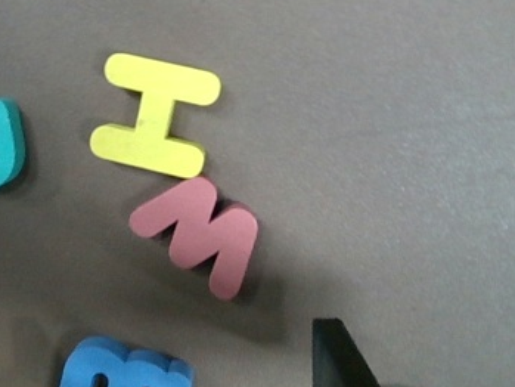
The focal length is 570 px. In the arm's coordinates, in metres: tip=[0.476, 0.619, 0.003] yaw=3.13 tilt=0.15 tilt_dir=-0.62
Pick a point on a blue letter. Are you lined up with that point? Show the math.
Blue letter: pixel (139, 370)
Where the gripper would land: (147, 323)
Error right in the picture ~ -0.001 m
Error up in the picture ~ -0.010 m
Picture right, in the arm's axes = (cos(yaw), sin(yaw)) = (cos(3.13), sin(3.13)) = (-1.000, 0.012)
Picture up, in the arm's axes = (-sin(yaw), cos(yaw)) = (-0.012, -1.000)
Move = error right * picture right + error up * picture up = -0.001 * (-1.000, 0.012) + (-0.010) * (-0.012, -1.000) = (0.001, 0.010) m
Target = tip + move = (0.476, 0.619) + (0.001, 0.010) = (0.477, 0.629) m
Distance to move = sqrt(0.001**2 + 0.010**2) = 0.010 m
Lined up (within 0.02 m)? 0.010 < 0.02, so yes
